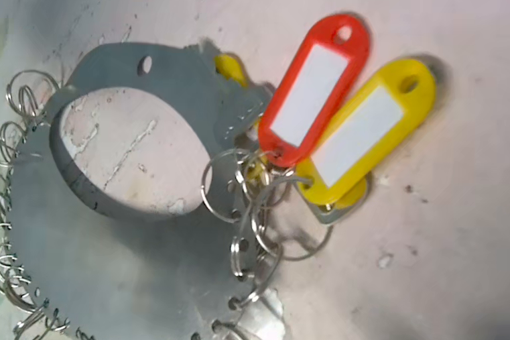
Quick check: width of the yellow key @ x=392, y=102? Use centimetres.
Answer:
1.9 cm
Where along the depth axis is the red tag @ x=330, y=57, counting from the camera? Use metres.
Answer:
0.141 m
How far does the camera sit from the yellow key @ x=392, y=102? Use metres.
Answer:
0.126 m
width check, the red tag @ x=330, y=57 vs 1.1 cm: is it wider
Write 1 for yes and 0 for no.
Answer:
1
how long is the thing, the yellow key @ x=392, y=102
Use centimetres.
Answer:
4.9 cm
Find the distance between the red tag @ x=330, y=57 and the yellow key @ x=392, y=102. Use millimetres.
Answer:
27 mm
